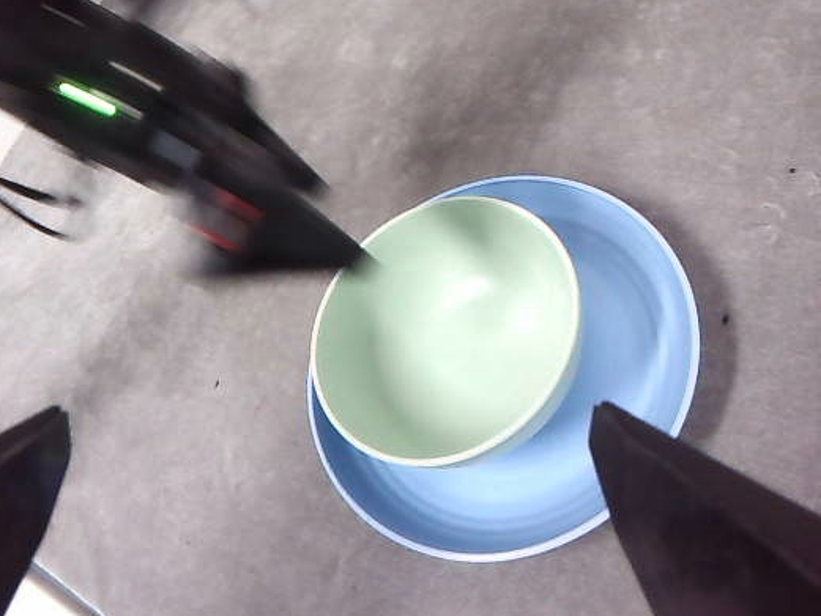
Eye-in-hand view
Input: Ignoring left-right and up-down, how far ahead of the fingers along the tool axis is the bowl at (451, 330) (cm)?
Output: Roughly 24.4 centimeters
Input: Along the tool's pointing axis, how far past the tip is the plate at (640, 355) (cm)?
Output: Roughly 18.6 centimeters
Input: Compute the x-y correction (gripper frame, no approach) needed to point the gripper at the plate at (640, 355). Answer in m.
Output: Right by 0.143 meters and down by 0.090 meters
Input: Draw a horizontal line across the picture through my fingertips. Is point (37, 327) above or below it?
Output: Above
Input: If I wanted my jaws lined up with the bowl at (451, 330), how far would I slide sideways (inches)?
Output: Right by 2.6 inches
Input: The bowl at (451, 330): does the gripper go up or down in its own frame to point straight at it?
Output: Down
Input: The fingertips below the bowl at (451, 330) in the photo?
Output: Yes
